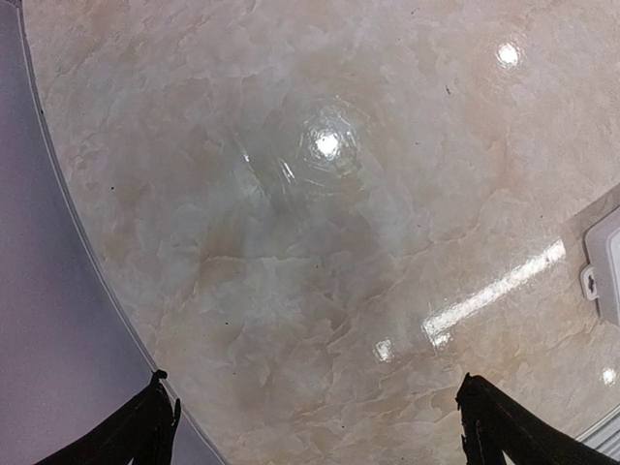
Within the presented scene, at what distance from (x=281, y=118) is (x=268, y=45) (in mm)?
52

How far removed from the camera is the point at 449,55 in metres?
0.188

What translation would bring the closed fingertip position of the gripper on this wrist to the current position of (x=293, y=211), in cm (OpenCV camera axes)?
(-1.2, -6.4, 11.4)

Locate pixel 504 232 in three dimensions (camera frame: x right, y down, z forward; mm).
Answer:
(126, 0, 199)

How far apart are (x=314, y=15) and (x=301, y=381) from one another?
0.245m

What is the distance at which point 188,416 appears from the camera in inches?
9.20

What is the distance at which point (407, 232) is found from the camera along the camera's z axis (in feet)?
0.669

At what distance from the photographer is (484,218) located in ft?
0.653

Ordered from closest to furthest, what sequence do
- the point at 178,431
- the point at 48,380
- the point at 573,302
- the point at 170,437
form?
the point at 170,437
the point at 48,380
the point at 573,302
the point at 178,431

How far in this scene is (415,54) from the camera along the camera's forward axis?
0.624 feet

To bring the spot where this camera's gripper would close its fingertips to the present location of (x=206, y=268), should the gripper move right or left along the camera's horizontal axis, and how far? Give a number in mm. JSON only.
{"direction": "left", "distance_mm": 70}

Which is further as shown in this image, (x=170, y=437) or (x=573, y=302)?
(x=573, y=302)

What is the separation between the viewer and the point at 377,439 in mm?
223

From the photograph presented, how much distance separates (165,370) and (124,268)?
0.271ft

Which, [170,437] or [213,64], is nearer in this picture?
[170,437]

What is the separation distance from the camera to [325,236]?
0.208m

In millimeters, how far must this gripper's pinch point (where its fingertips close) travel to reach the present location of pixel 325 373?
133

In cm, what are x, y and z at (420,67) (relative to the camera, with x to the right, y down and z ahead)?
(6.9, -10.4, 19.1)

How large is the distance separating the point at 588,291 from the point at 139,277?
0.329m

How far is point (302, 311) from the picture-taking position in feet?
0.705

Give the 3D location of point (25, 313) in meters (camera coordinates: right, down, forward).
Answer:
(-0.200, 0.056, 0.177)

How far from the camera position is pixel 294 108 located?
20.0cm

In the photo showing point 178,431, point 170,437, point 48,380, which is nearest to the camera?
point 170,437

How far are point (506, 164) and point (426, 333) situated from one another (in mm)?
123

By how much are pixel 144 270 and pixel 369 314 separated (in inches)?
6.15

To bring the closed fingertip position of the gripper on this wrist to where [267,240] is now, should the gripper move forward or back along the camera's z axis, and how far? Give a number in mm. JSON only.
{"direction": "forward", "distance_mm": 117}

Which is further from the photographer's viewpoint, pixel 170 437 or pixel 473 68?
pixel 473 68
